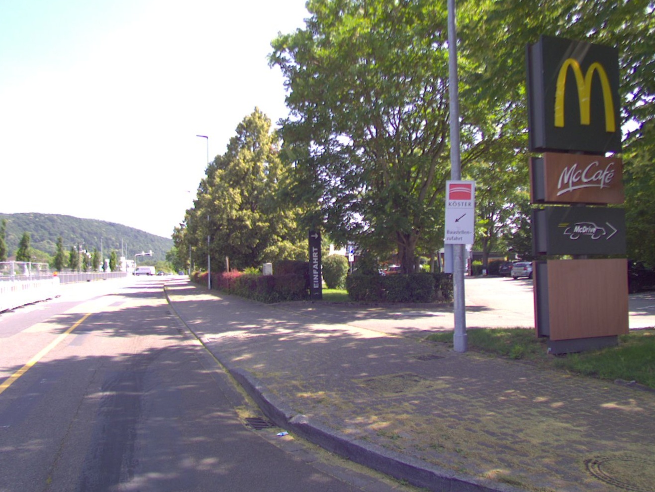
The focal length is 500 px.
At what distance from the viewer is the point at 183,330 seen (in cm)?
1344

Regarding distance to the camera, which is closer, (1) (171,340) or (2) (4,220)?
(1) (171,340)

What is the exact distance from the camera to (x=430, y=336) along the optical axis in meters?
9.59

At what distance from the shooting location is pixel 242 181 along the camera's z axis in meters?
31.8

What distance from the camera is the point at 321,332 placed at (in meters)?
11.1

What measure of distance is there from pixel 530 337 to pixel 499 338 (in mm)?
473

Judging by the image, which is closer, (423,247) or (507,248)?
(423,247)

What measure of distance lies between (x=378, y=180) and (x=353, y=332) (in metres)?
7.44

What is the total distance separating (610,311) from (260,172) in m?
26.6

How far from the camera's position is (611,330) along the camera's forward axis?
7264 mm

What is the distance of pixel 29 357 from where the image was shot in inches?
346

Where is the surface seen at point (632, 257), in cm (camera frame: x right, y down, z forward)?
(446, 16, 750)

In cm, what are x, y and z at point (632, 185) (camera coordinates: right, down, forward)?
(387, -74, 654)

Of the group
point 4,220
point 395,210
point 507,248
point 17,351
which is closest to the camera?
point 17,351

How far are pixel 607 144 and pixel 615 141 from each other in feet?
0.50

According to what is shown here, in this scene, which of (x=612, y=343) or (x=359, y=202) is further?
(x=359, y=202)

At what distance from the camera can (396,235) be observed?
20.2 meters

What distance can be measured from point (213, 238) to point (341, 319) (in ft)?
71.6

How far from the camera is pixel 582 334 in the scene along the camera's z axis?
23.1 feet

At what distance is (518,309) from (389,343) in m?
9.50

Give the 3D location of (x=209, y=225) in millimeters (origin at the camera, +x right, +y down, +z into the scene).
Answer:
(-7369, -1227, 30570)

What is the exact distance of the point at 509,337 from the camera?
8.10 meters

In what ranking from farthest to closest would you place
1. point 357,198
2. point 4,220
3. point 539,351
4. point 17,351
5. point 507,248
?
point 507,248 → point 4,220 → point 357,198 → point 17,351 → point 539,351
